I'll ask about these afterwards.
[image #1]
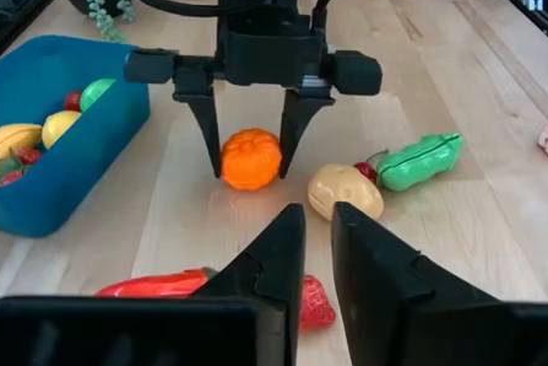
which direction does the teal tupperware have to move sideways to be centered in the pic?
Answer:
Right
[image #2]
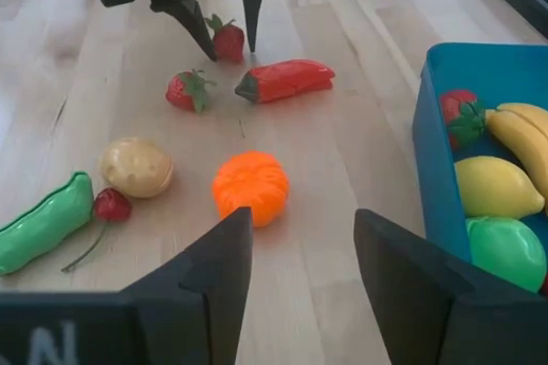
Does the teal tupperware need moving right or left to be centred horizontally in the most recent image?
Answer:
Left
